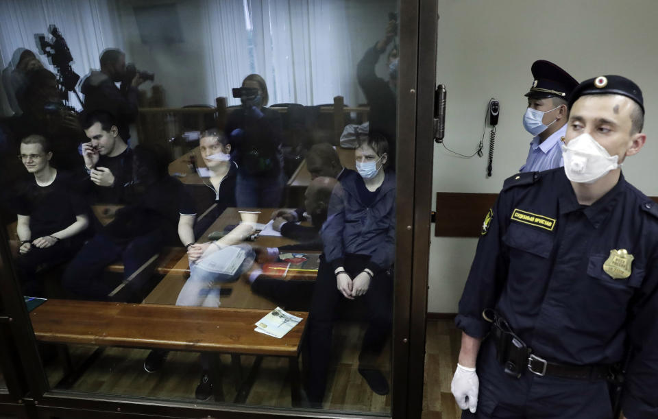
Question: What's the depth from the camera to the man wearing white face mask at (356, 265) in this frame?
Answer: It's roughly 116.5 inches from the lens.

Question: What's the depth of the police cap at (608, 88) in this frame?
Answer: It's roughly 95.6 inches from the lens.

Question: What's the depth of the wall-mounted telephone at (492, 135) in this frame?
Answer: It's roughly 162.7 inches from the lens.

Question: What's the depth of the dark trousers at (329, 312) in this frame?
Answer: It's roughly 121.0 inches from the lens.

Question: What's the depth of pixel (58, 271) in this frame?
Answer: It's roughly 127.4 inches from the lens.

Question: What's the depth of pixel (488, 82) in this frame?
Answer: It's roughly 159.1 inches from the lens.

